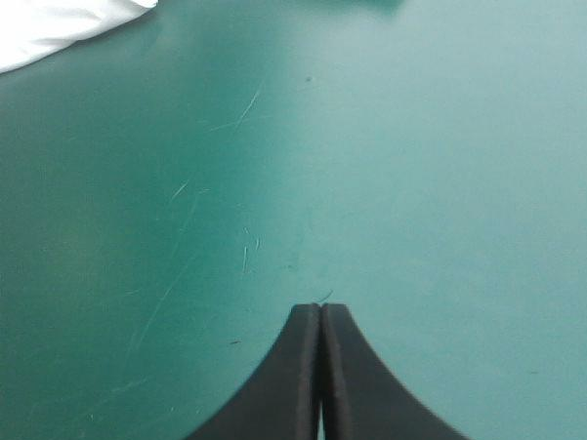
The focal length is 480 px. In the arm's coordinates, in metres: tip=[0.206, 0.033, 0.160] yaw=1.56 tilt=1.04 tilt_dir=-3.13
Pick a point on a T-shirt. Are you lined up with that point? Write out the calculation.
T-shirt: at (59, 24)
Going straight down, the gripper lands at: (321, 428)
Error right in the picture: about -0.183 m
Error up in the picture: about 0.261 m
Picture right, in the arm's axes = (cos(yaw), sin(yaw)) = (cos(1.56), sin(1.56)) = (0.011, 1.000)
Picture up, in the arm's axes = (-sin(yaw), cos(yaw)) = (-1.000, 0.011)
Move = error right * picture right + error up * picture up = -0.183 * (0.011, 1.000) + 0.261 * (-1.000, 0.011) = (-0.263, -0.180) m
Goal = tip + move = (0.206, 0.033) + (-0.263, -0.180) = (-0.057, -0.147) m
Length of the move = sqrt((-0.263)^2 + (-0.180)^2) = 0.319 m
Lined up (within 0.02 m)? 0.319 >= 0.02, so no
